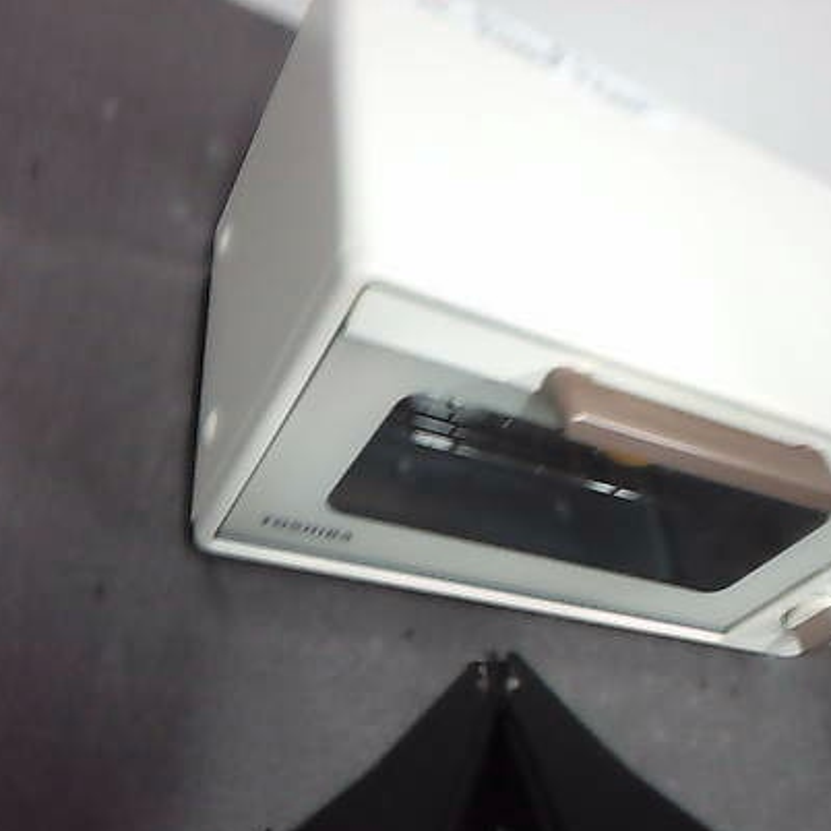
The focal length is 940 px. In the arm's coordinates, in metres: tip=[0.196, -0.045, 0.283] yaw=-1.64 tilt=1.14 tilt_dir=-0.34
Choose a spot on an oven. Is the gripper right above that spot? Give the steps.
Oven: at (608, 393)
Where the gripper would land: below the picture
Error right in the picture ≈ 0.090 m
Error up in the picture ≈ 0.184 m
Picture right, in the arm's axes = (cos(yaw), sin(yaw)) = (cos(-1.64), sin(-1.64)) = (-0.069, -0.998)
Picture up, in the arm's axes = (-sin(yaw), cos(yaw)) = (0.998, -0.069)
Move = error right × picture right + error up × picture up = 0.090 × (-0.069, -0.998) + 0.184 × (0.998, -0.069) = (0.177, -0.103) m
Goal = tip + move = (0.196, -0.045) + (0.177, -0.103) = (0.373, -0.148) m
Length of the move = √(0.177² + (-0.103)²) = 0.205 m
Lined up (within 0.02 m)? 0.205 ≥ 0.02, so no
